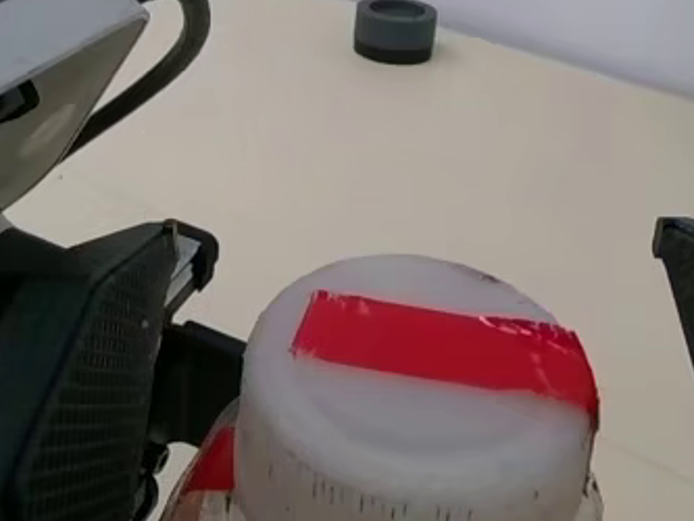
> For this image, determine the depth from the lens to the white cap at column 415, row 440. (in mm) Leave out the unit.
86
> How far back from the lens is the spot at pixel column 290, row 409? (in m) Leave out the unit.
0.089
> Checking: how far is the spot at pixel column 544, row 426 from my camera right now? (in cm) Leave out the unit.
9.4
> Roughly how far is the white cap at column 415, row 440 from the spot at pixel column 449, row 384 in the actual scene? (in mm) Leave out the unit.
8
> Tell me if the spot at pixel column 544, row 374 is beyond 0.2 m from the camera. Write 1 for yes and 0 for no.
0
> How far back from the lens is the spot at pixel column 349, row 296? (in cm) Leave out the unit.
9.8
